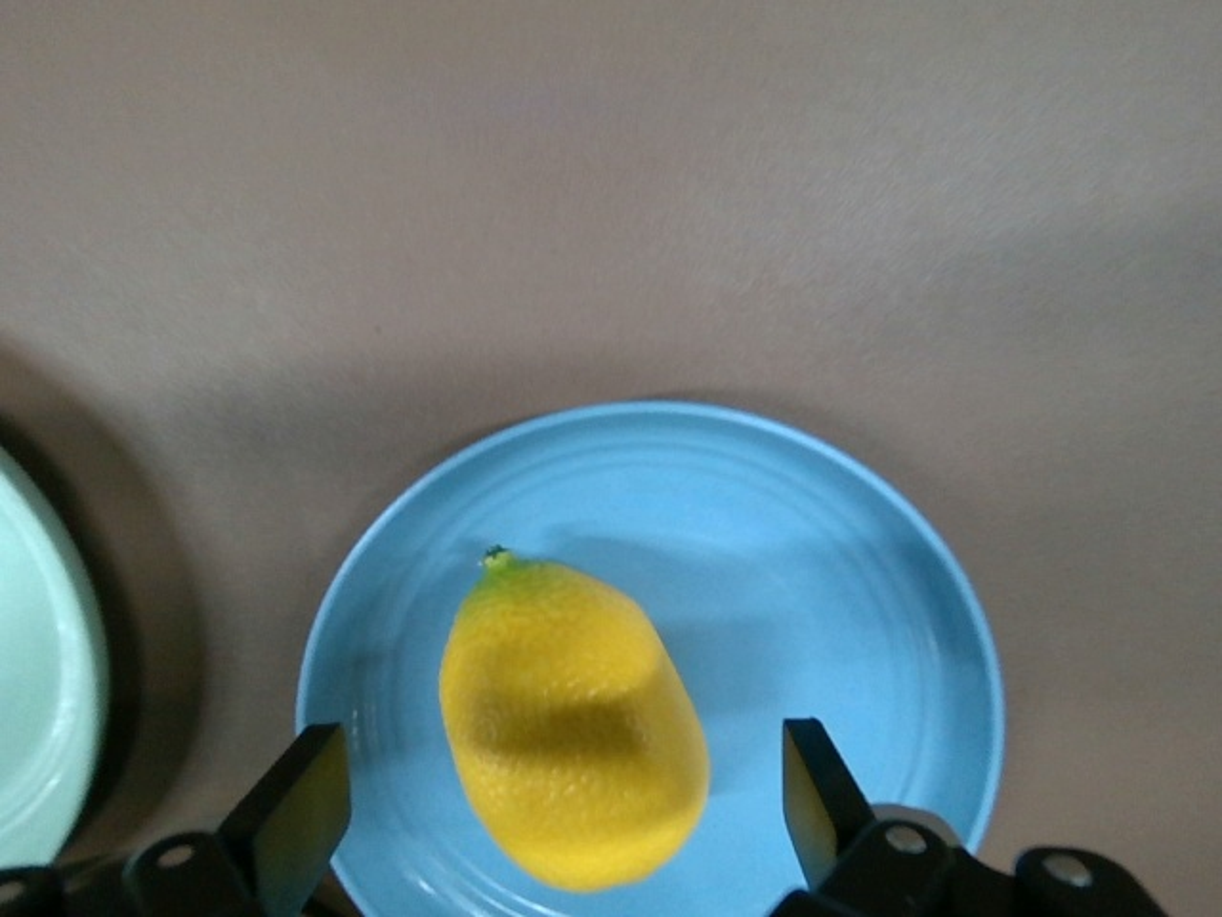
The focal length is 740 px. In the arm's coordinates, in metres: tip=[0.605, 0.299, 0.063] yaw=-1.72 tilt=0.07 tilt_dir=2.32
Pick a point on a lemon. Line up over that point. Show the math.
Lemon: at (579, 749)
Going straight down, the gripper lands at: (568, 724)
Offset right in the image ≈ 0.003 m
Offset up in the image ≈ -0.006 m
Image right, in the arm's axes = (cos(yaw), sin(yaw)) = (cos(-1.72), sin(-1.72)) = (-0.149, -0.989)
Image up, in the arm's axes = (-sin(yaw), cos(yaw)) = (0.989, -0.149)
Move = offset right · image right + offset up · image up = 0.003 · (-0.149, -0.989) + (-0.006) · (0.989, -0.149) = (-0.006, -0.002) m
New position = tip + move = (0.605, 0.299) + (-0.006, -0.002) = (0.599, 0.297) m
Distance to move = √((-0.006)² + (-0.002)²) = 0.006 m
Lined up before the move (within 0.02 m)? 0.006 < 0.02, so yes
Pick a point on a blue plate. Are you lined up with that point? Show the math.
Blue plate: at (799, 593)
Going straight down, the gripper lands at: (568, 724)
Offset right in the image ≈ 0.062 m
Offset up in the image ≈ 0.012 m
Image right, in the arm's axes = (cos(yaw), sin(yaw)) = (cos(-1.72), sin(-1.72)) = (-0.149, -0.989)
Image up, in the arm's axes = (-sin(yaw), cos(yaw)) = (0.989, -0.149)
Move = offset right · image right + offset up · image up = 0.062 · (-0.149, -0.989) + 0.012 · (0.989, -0.149) = (0.003, -0.063) m
New position = tip + move = (0.605, 0.299) + (0.003, -0.063) = (0.608, 0.236) m
Distance to move = √(0.003² + (-0.063)²) = 0.063 m
Lined up (within 0.02 m)? 0.063 ≥ 0.02, so no
